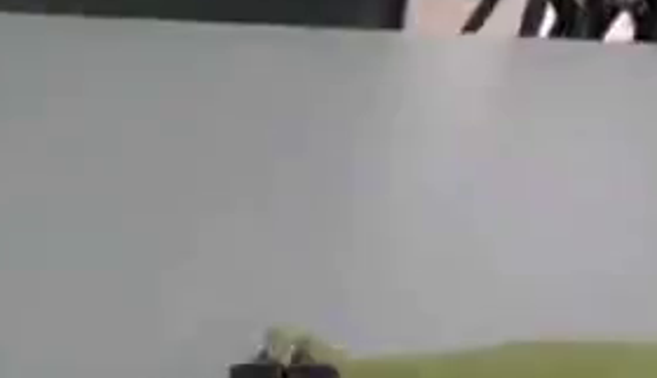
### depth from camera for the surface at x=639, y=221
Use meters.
Roughly 0.350 metres.

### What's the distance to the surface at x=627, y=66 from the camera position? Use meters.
Roughly 0.527 metres.

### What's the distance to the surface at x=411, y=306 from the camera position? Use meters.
Roughly 0.276 metres.

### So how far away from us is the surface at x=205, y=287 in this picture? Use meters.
Roughly 0.267 metres.

